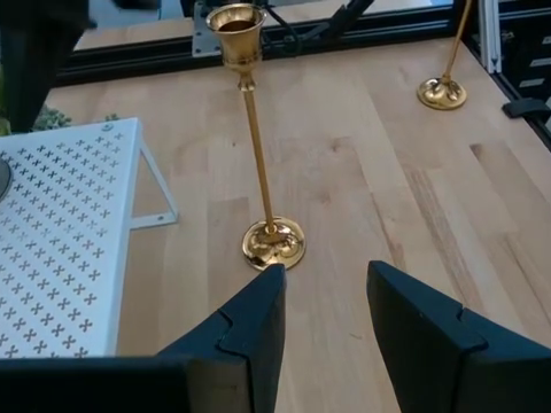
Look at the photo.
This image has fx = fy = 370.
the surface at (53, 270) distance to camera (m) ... 0.234
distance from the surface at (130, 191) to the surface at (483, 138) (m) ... 0.418
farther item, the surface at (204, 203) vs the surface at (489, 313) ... surface at (204, 203)
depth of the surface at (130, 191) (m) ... 0.275
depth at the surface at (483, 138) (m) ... 0.458
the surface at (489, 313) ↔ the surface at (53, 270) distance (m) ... 0.349
